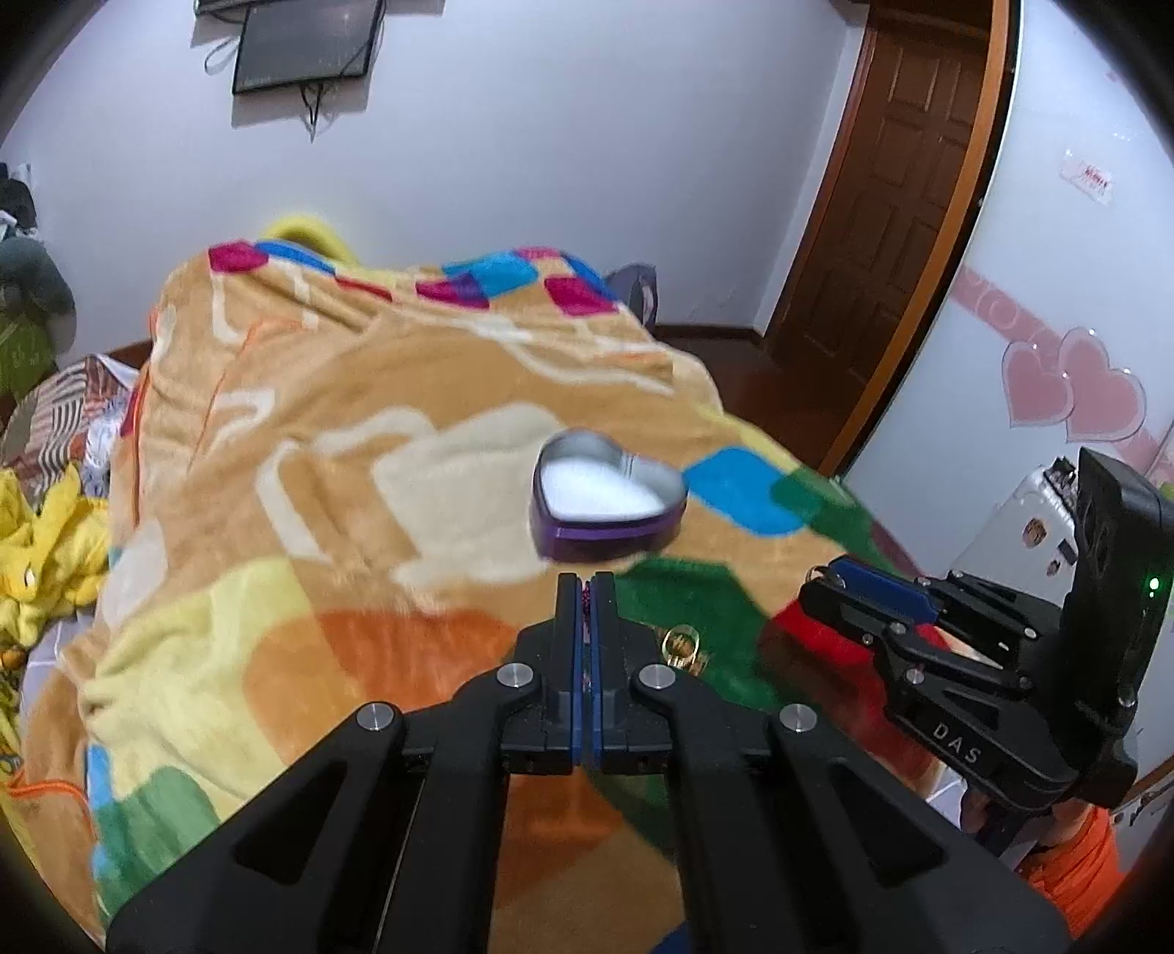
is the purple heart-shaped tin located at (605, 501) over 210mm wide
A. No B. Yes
A. No
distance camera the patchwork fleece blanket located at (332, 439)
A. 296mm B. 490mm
A. 296mm
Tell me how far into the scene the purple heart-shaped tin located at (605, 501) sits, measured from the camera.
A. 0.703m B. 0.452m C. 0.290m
C. 0.290m
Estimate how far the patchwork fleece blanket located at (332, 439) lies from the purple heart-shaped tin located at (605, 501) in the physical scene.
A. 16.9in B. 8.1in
B. 8.1in
